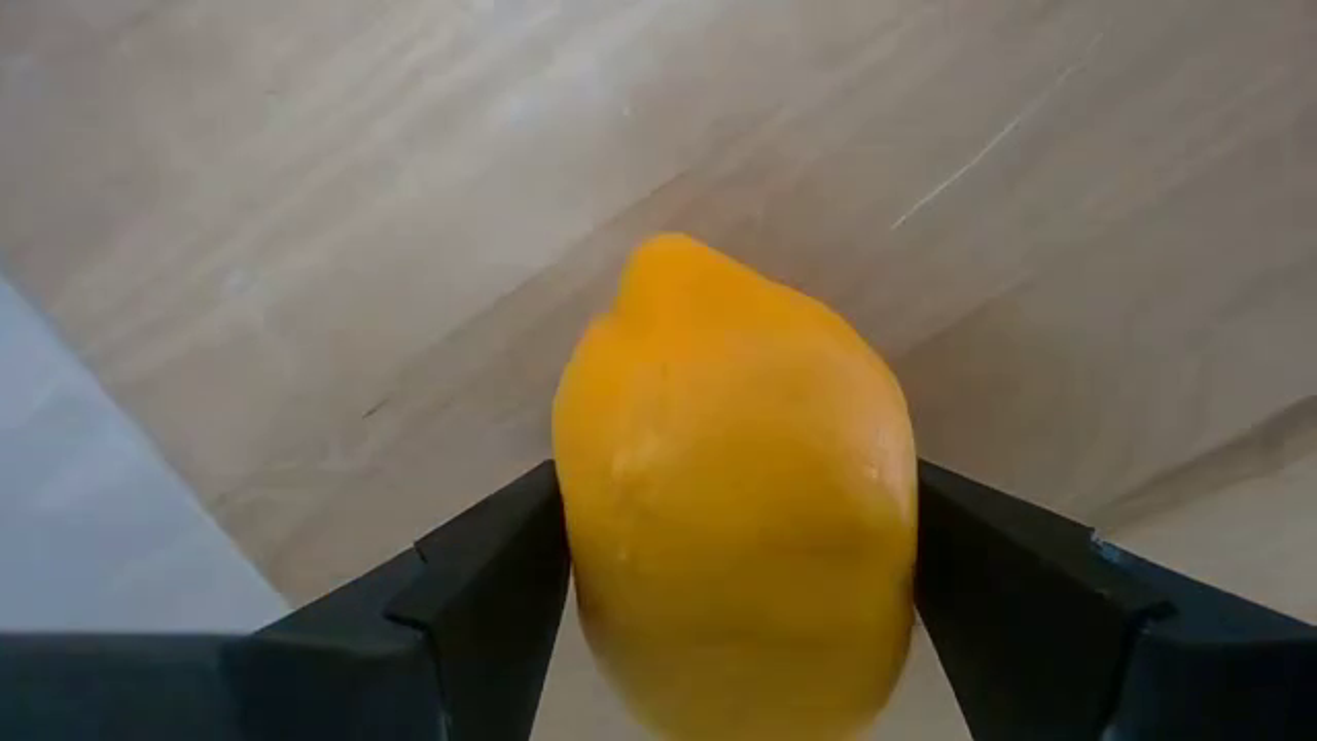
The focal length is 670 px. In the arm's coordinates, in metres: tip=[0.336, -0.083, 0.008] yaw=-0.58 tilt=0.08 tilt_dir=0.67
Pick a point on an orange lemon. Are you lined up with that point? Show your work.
Orange lemon: pixel (735, 453)
Spot straight below the gripper: (725, 493)
Offset right in the image ~ -0.002 m
Offset up in the image ~ 0.018 m
Image right, in the arm's axes = (cos(yaw), sin(yaw)) = (cos(-0.58), sin(-0.58)) = (0.836, -0.548)
Image up, in the arm's axes = (-sin(yaw), cos(yaw)) = (0.548, 0.836)
Move = offset right * image right + offset up * image up = -0.002 * (0.836, -0.548) + 0.018 * (0.548, 0.836) = (0.008, 0.016) m
Target = tip + move = (0.336, -0.083) + (0.008, 0.016) = (0.344, -0.067) m
Distance to move = sqrt(0.008**2 + 0.016**2) = 0.018 m
Lined up (within 0.02 m)? 0.018 < 0.02, so yes
